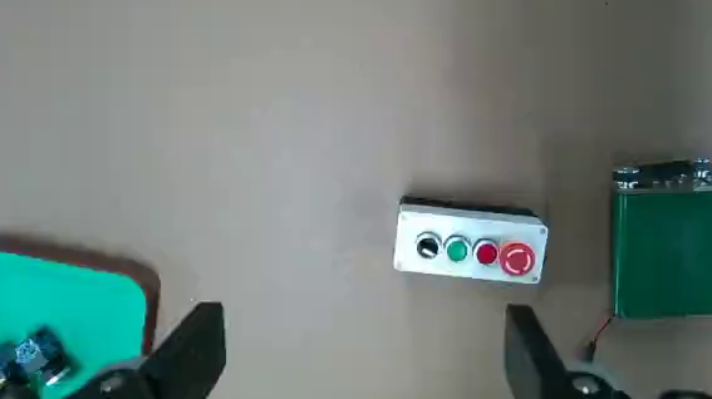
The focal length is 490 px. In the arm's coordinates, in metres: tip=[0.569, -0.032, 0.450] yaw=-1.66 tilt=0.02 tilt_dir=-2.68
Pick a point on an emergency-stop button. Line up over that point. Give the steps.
Emergency-stop button: pixel (519, 257)
Spot straight below the gripper: (390, 144)
Error right in the picture ≈ 0.143 m
Error up in the picture ≈ -0.116 m
Picture right, in the arm's axes = (cos(yaw), sin(yaw)) = (cos(-1.66), sin(-1.66)) = (-0.089, -0.996)
Picture up, in the arm's axes = (-sin(yaw), cos(yaw)) = (0.996, -0.089)
Move = error right · picture right + error up · picture up = 0.143 · (-0.089, -0.996) + (-0.116) · (0.996, -0.089) = (-0.128, -0.132) m
Target = tip + move = (0.569, -0.032) + (-0.128, -0.132) = (0.441, -0.164) m
Distance to move = √((-0.128)² + (-0.132)²) = 0.184 m
Lined up already (within 0.02 m)? 0.184 ≥ 0.02, so no
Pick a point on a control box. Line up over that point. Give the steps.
Control box: pixel (496, 245)
Spot straight below the gripper: (390, 144)
Error right in the picture ≈ 0.120 m
Error up in the picture ≈ -0.105 m
Picture right, in the arm's axes = (cos(yaw), sin(yaw)) = (cos(-1.66), sin(-1.66)) = (-0.089, -0.996)
Picture up, in the arm's axes = (-sin(yaw), cos(yaw)) = (0.996, -0.089)
Move = error right · picture right + error up · picture up = 0.120 · (-0.089, -0.996) + (-0.105) · (0.996, -0.089) = (-0.115, -0.110) m
Target = tip + move = (0.569, -0.032) + (-0.115, -0.110) = (0.454, -0.142) m
Distance to move = √((-0.115)² + (-0.110)²) = 0.159 m
Lined up already (within 0.02 m)? 0.159 ≥ 0.02, so no
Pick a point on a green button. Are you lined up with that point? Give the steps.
Green button: pixel (457, 247)
Spot straight below the gripper: (390, 144)
Error right in the picture ≈ 0.076 m
Error up in the picture ≈ -0.108 m
Picture right, in the arm's axes = (cos(yaw), sin(yaw)) = (cos(-1.66), sin(-1.66)) = (-0.089, -0.996)
Picture up, in the arm's axes = (-sin(yaw), cos(yaw)) = (0.996, -0.089)
Move = error right · picture right + error up · picture up = 0.076 · (-0.089, -0.996) + (-0.108) · (0.996, -0.089) = (-0.114, -0.066) m
Target = tip + move = (0.569, -0.032) + (-0.114, -0.066) = (0.455, -0.098) m
Distance to move = √((-0.114)² + (-0.066)²) = 0.132 m
Lined up (within 0.02 m)? 0.132 ≥ 0.02, so no
